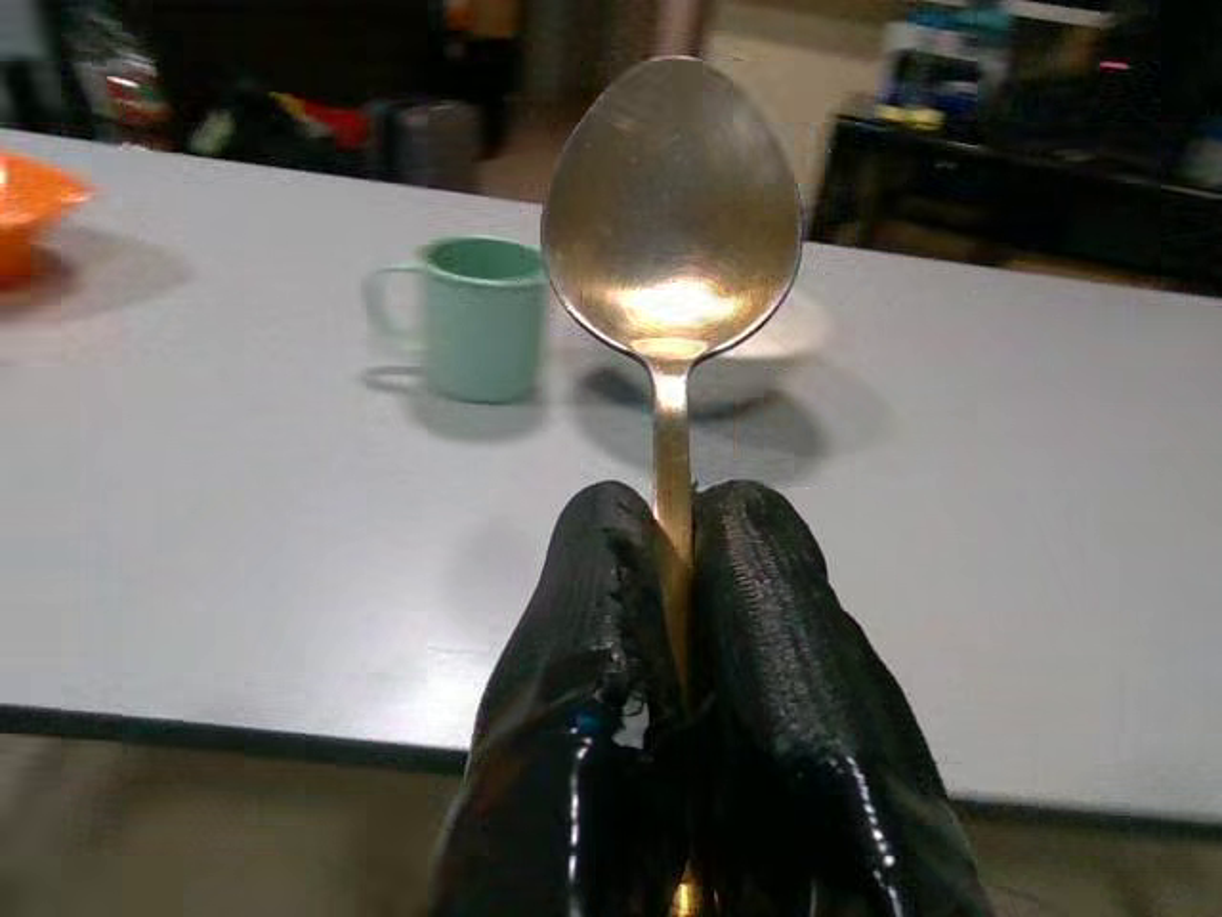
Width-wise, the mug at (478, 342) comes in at 10 cm.
